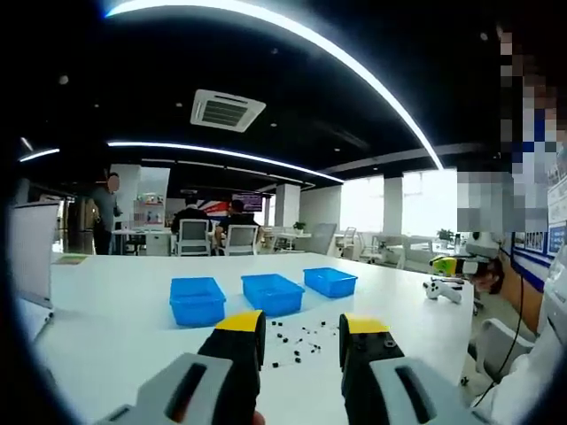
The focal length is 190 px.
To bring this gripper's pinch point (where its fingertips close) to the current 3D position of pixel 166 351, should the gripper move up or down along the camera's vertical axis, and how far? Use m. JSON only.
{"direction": "down", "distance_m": 0.148}

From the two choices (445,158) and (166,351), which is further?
(445,158)

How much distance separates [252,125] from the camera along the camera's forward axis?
2.774 m

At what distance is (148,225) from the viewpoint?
287.0 cm

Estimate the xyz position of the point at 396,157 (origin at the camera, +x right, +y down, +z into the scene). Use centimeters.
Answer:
(225.8, -162.3, 358.6)

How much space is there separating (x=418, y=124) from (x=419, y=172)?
2.085 meters

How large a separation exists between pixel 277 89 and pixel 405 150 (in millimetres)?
3043

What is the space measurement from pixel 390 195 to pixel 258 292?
476.8 centimetres

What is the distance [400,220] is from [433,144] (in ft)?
6.713

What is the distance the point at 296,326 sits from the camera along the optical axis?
0.361m

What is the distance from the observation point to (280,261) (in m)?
1.062

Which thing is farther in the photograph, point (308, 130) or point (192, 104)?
point (308, 130)

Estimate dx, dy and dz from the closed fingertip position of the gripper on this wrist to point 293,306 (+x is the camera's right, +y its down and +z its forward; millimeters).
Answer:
(-5, 142, 311)

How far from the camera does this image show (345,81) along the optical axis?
5.621ft

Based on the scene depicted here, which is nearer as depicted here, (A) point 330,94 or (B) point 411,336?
(B) point 411,336

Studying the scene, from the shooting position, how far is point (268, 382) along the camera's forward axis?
7.39 inches

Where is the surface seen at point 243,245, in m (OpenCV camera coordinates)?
(-0.755, 0.238, 2.572)

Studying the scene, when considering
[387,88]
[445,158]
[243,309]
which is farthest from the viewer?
[445,158]

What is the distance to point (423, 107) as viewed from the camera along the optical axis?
1.835 m

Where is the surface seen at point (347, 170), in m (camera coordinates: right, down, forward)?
(1.371, -1.567, 4.730)

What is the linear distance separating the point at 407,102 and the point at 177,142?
4.112m

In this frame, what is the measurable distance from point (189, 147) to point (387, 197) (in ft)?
15.721

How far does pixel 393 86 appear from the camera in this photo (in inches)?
62.86

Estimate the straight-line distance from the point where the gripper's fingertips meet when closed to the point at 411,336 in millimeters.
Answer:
337

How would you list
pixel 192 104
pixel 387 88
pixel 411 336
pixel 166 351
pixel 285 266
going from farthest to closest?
pixel 192 104 → pixel 387 88 → pixel 285 266 → pixel 411 336 → pixel 166 351

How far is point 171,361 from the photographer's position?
0.590 feet

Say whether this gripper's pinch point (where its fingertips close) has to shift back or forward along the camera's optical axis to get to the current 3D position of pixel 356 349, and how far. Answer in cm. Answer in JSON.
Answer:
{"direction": "back", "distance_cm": 5.8}
